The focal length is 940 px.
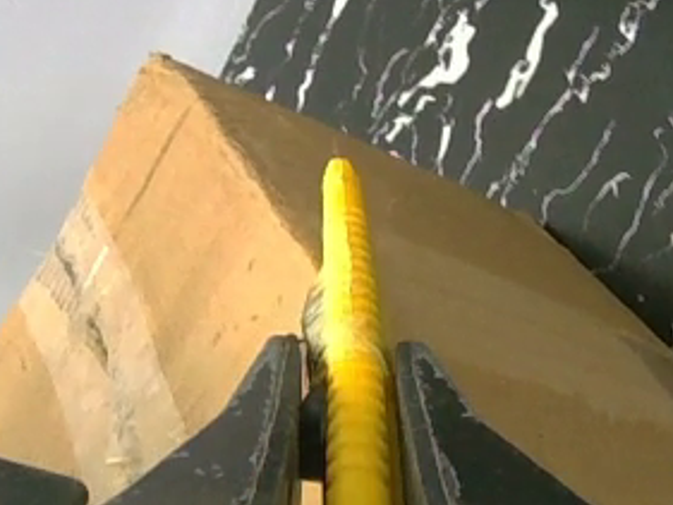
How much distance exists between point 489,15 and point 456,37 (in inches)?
0.89

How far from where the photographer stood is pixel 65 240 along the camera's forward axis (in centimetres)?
30.1

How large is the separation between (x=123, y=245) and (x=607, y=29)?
0.23 meters

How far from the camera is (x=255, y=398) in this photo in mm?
116

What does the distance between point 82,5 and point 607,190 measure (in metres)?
0.44

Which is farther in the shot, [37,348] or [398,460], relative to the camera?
[37,348]

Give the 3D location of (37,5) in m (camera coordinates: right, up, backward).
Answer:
(-0.207, 0.171, -0.651)

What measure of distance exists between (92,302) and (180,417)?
2.87 inches

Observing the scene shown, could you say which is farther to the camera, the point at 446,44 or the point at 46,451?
the point at 446,44

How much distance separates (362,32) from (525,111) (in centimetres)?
15.6

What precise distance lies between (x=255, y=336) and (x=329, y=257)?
0.04 metres

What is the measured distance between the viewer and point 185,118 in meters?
0.26

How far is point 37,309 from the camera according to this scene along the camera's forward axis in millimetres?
305

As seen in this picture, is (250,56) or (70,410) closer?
(70,410)

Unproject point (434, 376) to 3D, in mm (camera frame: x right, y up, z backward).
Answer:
(13, -17, -125)

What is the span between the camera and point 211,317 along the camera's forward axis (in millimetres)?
216

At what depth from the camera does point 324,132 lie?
0.30 metres

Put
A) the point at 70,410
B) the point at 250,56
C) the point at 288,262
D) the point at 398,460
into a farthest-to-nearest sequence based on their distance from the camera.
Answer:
the point at 250,56, the point at 70,410, the point at 288,262, the point at 398,460

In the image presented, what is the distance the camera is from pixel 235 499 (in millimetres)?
85

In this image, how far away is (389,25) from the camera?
521 mm

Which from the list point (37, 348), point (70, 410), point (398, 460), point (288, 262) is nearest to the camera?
point (398, 460)

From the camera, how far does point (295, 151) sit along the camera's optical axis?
0.26m

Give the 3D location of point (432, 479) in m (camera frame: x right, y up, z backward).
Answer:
(0.009, -0.022, -0.090)
